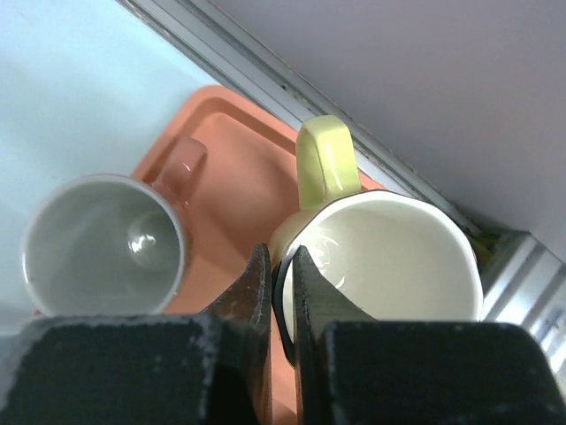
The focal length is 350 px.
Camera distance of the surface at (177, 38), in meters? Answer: Close to 0.270 m.
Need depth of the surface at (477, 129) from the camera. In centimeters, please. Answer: Approximately 21.3 cm.
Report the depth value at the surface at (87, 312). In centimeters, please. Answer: Maybe 15.3 cm.
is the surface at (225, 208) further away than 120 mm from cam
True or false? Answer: True.
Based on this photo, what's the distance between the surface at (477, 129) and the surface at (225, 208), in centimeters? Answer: Estimated: 17.0 cm.
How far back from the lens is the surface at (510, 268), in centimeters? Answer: That's 28.4 cm.
